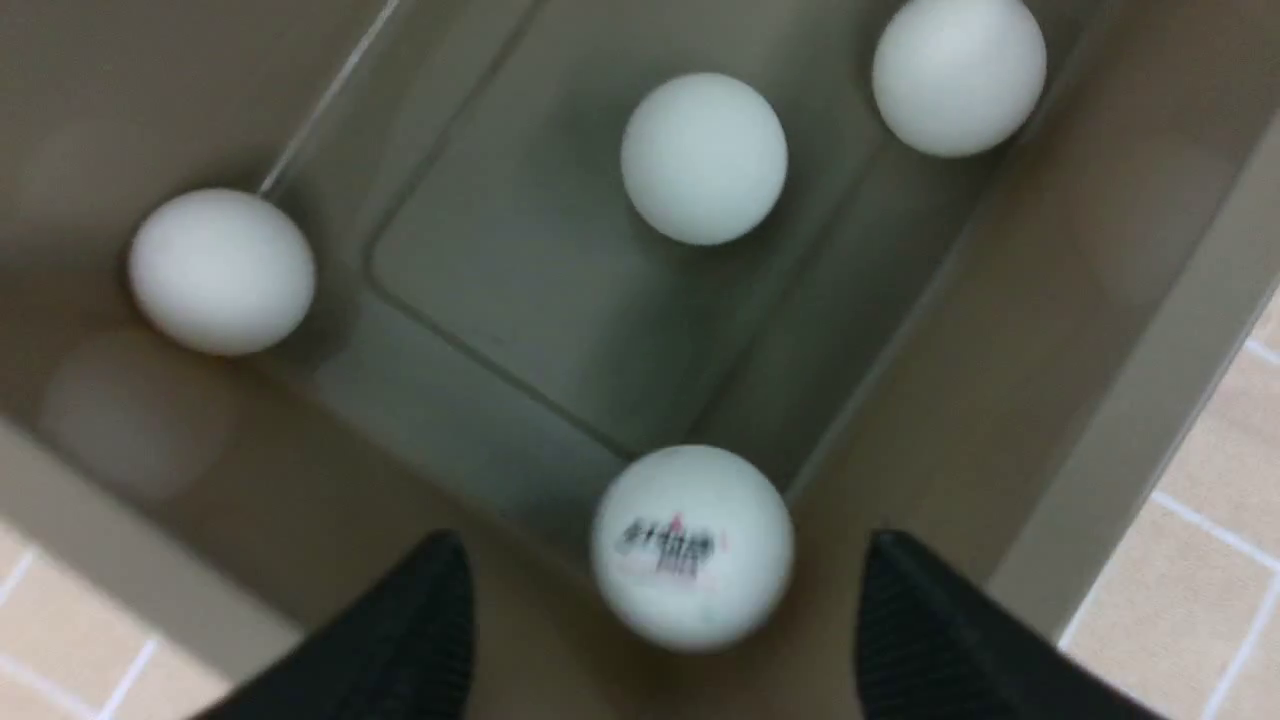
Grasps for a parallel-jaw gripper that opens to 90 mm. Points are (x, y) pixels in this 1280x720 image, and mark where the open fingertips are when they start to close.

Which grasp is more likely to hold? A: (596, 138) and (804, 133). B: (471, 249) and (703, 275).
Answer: A

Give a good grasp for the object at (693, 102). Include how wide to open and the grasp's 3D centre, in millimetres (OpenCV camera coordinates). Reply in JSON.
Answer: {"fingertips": [[586, 171], [817, 202]], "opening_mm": 60, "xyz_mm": [15, -48, 232]}

